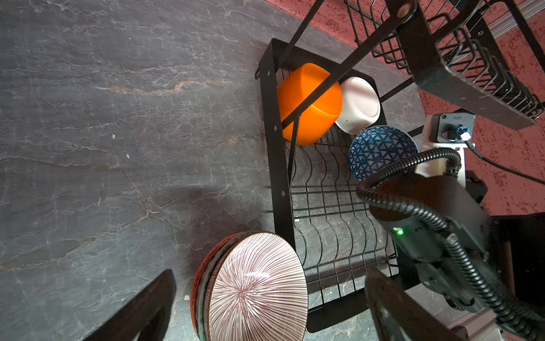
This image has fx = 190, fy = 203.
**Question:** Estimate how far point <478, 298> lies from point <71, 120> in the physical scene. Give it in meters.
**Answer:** ~0.447 metres

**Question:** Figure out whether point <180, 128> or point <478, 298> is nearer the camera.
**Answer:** point <478, 298>

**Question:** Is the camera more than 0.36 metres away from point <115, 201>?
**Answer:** no

